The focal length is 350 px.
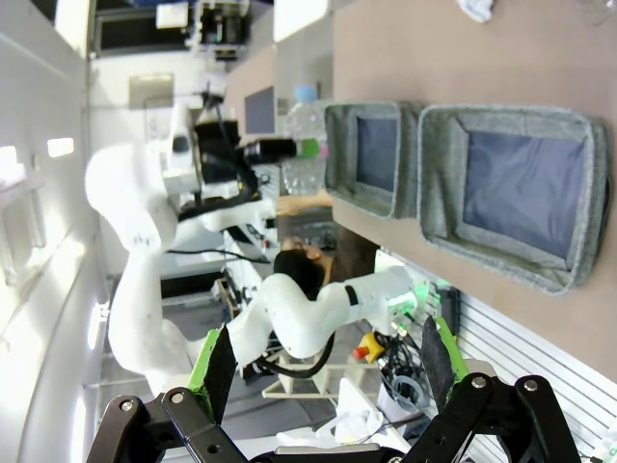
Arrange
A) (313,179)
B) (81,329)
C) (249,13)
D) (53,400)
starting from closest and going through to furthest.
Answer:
(313,179) → (53,400) → (81,329) → (249,13)

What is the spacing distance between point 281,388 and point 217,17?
471.2cm

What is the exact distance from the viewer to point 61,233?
331.2 cm

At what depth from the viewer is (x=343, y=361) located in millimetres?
2394

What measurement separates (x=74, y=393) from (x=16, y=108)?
8.926ft

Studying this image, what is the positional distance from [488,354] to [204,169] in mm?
702

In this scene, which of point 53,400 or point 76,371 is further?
point 76,371

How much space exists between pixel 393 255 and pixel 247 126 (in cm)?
146.3

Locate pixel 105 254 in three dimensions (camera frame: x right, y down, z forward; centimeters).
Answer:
(-346.6, 21.9, 540.7)

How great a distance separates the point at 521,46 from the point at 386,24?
13.80 inches

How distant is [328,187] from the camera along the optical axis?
2.854 feet

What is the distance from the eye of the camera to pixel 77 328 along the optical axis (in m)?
3.330

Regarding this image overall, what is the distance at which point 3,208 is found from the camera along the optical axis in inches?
76.18

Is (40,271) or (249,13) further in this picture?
(249,13)

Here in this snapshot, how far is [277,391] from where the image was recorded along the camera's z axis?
2.660 metres

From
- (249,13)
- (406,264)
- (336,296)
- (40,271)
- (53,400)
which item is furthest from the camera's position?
(249,13)

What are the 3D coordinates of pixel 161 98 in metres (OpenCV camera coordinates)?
(-2.477, -2.417, 5.332)

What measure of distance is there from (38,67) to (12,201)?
1.570m

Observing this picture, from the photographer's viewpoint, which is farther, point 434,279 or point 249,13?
point 249,13

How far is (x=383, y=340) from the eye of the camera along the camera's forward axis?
1064mm

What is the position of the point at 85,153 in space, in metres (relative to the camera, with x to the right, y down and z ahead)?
(-3.507, -1.381, 4.710)

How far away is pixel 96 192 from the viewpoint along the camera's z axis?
45.2cm

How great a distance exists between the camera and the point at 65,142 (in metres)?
3.644
